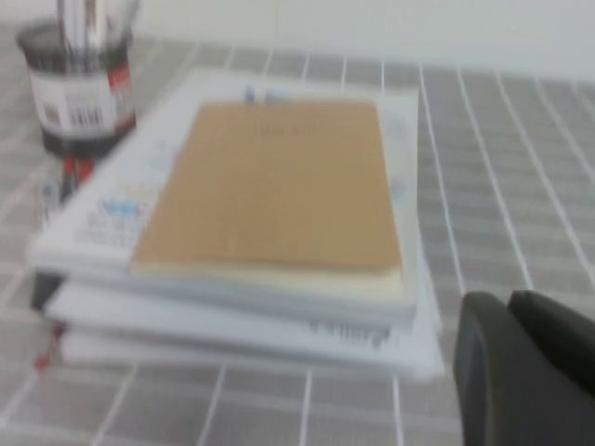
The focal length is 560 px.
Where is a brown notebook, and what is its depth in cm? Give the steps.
Pixel: (280, 183)
Edge pixels: (167, 185), (388, 186)
Size in the image = sqrt((388 - 167)^2 + (186 - 185)^2) = 221 px
Real size: about 13.6 cm
Depth = focal length * real size / size in the image = 560 * 13.6 / 221 = 34.5 cm
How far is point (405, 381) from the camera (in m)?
0.31
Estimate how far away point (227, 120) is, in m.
0.41
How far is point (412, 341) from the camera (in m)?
0.31
